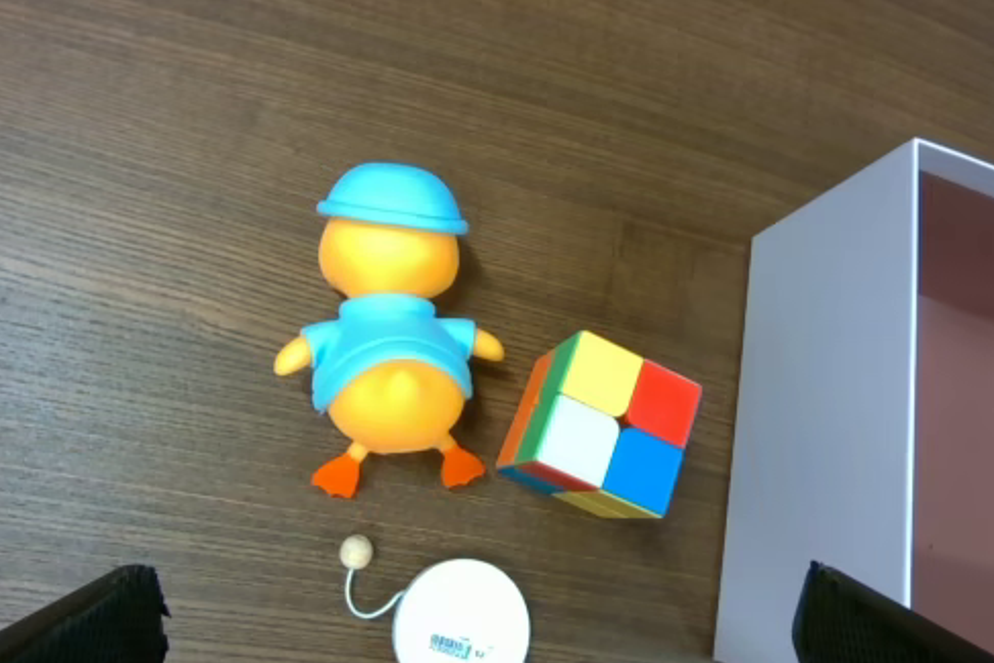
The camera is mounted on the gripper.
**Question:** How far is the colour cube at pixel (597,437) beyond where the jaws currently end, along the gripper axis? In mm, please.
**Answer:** 117

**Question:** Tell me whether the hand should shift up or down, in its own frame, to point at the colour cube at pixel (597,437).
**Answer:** down

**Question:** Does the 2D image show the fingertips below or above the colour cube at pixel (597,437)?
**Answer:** below

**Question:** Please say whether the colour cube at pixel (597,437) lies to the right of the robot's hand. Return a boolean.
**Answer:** true

